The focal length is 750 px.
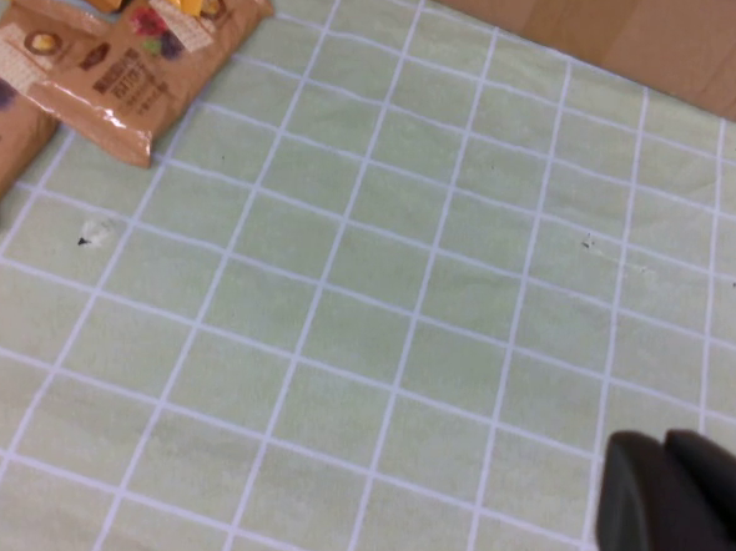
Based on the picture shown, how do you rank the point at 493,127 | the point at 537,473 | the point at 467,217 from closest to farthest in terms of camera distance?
the point at 537,473, the point at 467,217, the point at 493,127

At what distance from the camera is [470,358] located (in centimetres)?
37.1

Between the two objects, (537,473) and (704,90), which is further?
(704,90)

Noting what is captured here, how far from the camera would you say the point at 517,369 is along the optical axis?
1.223ft

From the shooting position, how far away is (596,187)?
436 millimetres

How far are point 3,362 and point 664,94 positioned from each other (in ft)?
1.33

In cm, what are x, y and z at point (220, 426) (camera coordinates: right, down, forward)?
(-6.6, 6.7, 33.5)

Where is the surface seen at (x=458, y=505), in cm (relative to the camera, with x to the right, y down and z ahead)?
(4.0, 10.2, 33.6)

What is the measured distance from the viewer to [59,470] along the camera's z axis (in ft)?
1.03

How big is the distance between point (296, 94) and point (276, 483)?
22.0cm

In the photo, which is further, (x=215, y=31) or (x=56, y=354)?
(x=215, y=31)

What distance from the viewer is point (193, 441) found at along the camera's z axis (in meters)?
0.33

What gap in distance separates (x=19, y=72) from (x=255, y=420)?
21.2 cm

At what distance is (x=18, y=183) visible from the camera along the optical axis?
1.226ft

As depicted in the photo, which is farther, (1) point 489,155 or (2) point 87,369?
(1) point 489,155

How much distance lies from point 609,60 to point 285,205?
0.23 meters

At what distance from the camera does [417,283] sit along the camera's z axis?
38.6 centimetres

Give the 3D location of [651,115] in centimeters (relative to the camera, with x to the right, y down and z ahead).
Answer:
(17.4, -9.8, 47.1)

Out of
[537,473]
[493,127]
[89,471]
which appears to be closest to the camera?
[89,471]

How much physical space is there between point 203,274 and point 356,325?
3.09 inches

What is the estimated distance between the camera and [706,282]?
41.7cm

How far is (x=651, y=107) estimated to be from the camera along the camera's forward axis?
47.4 centimetres

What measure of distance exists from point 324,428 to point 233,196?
131 millimetres
